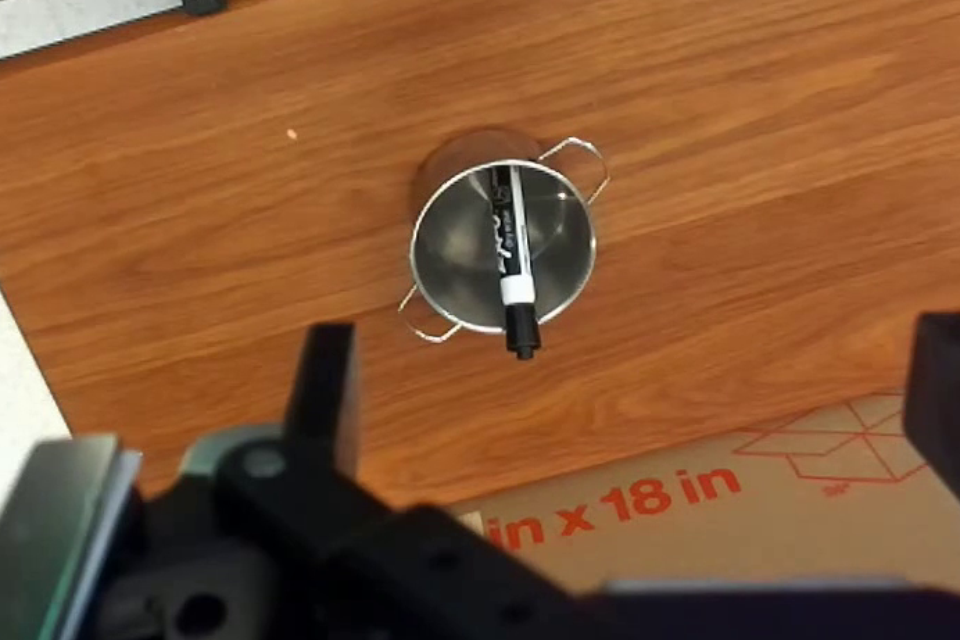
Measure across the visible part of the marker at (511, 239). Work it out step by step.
True size ≈ 10.4 cm
Edges: (503, 166), (524, 358)
Size in pixels = √((524 − 503)² + (358 − 166)²) = 193 px
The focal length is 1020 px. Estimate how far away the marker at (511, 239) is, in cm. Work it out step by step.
Depth = focal length × true size ÷ size in pixels = 1020 × 10.4 ÷ 193 = 55.0 cm
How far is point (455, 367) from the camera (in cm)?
63.3
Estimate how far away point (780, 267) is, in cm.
61.8
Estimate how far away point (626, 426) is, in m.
0.66
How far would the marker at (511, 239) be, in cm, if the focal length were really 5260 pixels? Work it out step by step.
Depth = focal length × true size ÷ size in pixels = 5260 × 10.4 ÷ 193 = 283.4 cm
